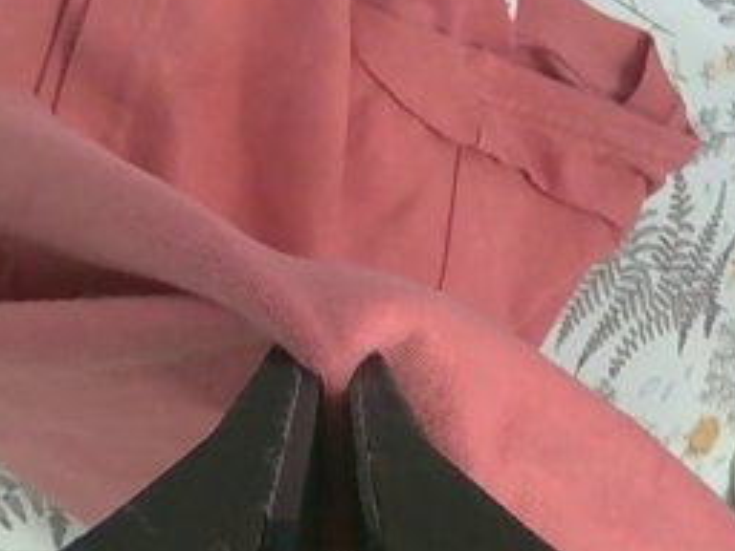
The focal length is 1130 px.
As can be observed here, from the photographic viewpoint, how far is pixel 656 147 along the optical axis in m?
0.399

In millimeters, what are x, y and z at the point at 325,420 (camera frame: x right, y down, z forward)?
(-5, 17, 133)

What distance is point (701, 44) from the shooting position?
1.497 ft

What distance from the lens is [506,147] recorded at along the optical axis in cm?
37.6

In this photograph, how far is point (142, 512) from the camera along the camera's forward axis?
0.090 metres

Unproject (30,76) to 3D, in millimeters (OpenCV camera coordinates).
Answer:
(-84, -50, 277)

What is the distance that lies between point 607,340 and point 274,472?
379 millimetres

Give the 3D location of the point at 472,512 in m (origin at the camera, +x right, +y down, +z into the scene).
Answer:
(0.008, 0.019, 0.091)

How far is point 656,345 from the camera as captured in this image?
48.7 centimetres

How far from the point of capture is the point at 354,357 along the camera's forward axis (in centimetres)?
14.1

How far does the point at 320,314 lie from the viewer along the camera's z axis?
0.147 m

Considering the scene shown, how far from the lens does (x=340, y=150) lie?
326 millimetres

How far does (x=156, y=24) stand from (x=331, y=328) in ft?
0.565

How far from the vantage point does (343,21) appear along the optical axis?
1.054 ft
